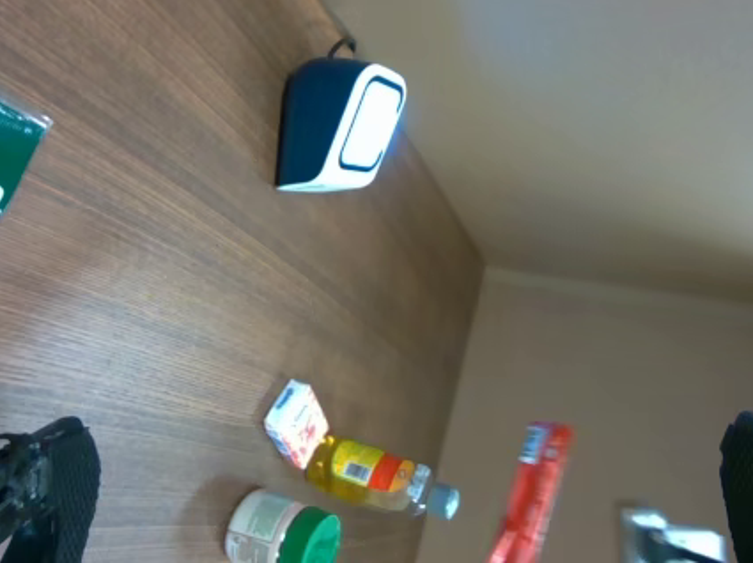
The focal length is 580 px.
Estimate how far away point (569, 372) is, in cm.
103.7
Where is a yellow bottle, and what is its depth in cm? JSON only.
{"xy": [376, 480], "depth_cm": 59.6}
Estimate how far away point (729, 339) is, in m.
0.967
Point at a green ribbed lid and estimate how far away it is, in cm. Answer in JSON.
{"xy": [312, 537], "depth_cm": 48.7}
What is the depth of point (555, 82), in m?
0.565
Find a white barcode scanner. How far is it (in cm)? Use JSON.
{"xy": [344, 92], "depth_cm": 46.3}
